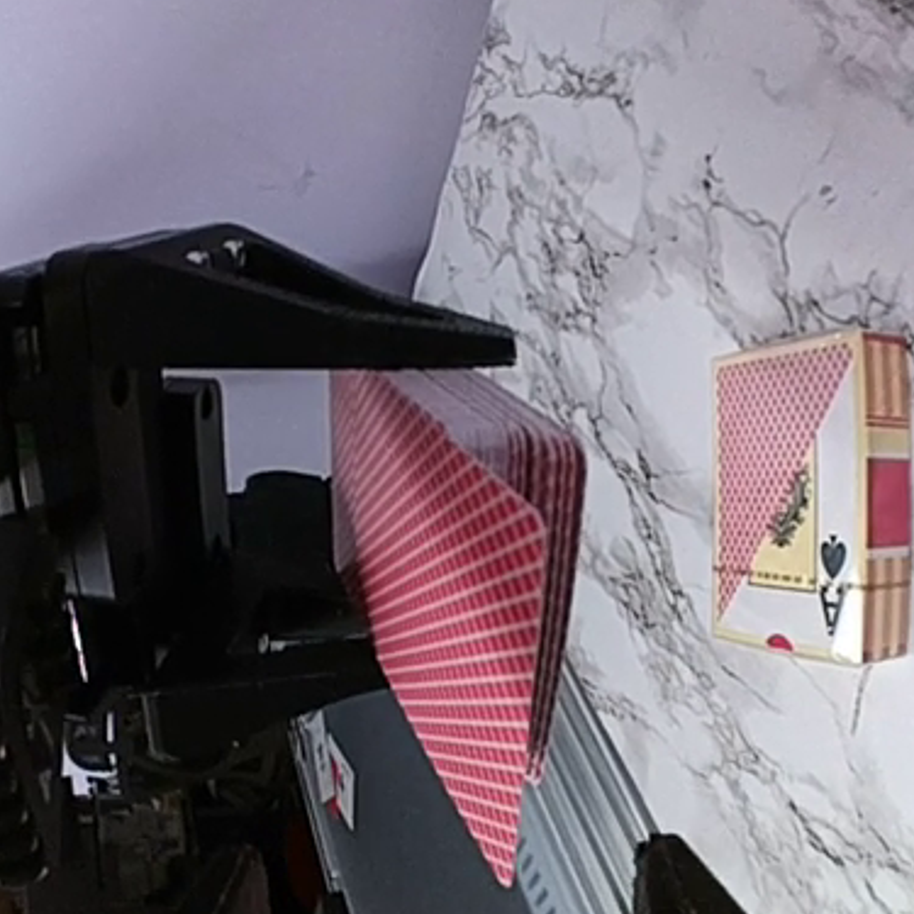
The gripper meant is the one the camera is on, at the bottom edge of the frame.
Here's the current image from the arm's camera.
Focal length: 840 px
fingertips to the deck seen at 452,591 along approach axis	47 mm
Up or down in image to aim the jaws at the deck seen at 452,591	Up
